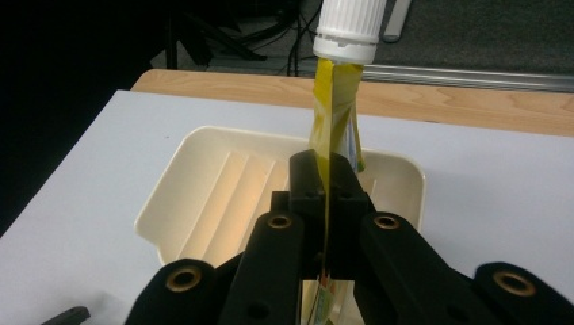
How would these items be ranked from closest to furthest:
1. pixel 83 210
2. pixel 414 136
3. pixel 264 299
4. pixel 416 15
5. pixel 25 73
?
1. pixel 264 299
2. pixel 414 136
3. pixel 83 210
4. pixel 25 73
5. pixel 416 15

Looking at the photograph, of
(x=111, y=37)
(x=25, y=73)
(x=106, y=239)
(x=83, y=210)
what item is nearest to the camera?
(x=106, y=239)

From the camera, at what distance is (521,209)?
279mm

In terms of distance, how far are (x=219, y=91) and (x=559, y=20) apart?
154.4 centimetres

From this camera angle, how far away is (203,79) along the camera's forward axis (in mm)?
548

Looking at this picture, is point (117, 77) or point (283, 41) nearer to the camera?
point (117, 77)

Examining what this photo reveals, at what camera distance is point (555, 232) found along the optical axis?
0.263 meters

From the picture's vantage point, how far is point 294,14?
1.747 m

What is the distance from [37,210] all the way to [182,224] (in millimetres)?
307

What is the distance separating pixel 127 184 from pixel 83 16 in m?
1.037

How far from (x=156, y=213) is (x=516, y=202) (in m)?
0.350

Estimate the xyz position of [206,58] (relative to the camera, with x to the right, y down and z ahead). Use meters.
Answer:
(-0.455, -0.587, 1.670)

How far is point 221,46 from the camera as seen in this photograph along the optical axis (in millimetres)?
1732

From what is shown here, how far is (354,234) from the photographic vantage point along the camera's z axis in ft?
0.266

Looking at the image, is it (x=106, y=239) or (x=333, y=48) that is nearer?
(x=333, y=48)

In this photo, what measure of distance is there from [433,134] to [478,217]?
4.13 inches

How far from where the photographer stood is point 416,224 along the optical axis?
0.216 m

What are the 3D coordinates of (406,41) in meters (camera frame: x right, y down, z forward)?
(0.582, -0.585, 1.416)

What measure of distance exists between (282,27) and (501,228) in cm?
166.9

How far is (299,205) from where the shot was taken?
3.18 inches

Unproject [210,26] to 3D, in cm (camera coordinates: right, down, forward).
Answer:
(-38.7, -69.2, 149.4)

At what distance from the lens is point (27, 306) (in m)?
0.362
